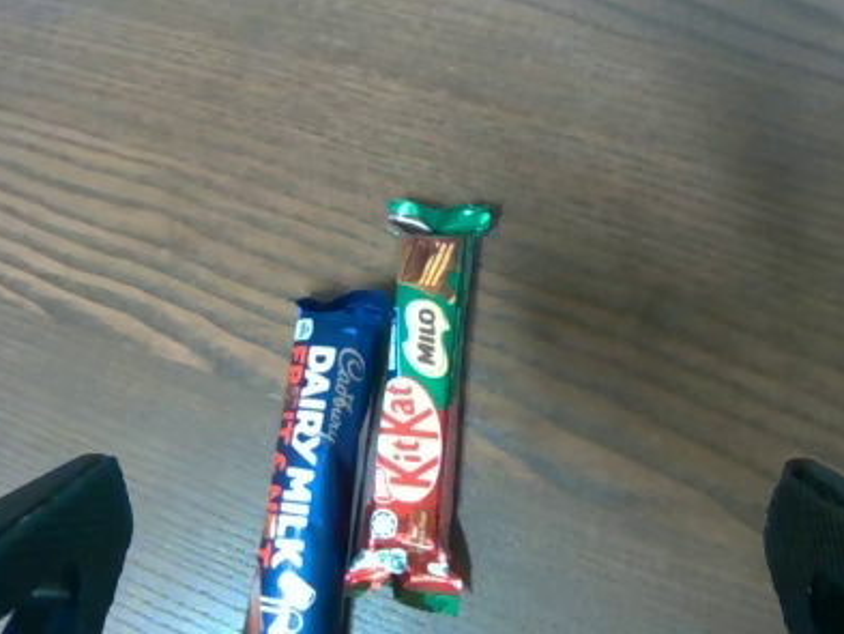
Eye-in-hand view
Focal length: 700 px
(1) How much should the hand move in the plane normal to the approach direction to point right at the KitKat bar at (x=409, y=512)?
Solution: 1.0 cm to the left, 10.8 cm down
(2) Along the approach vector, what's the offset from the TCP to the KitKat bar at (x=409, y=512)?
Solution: around 9.8 cm
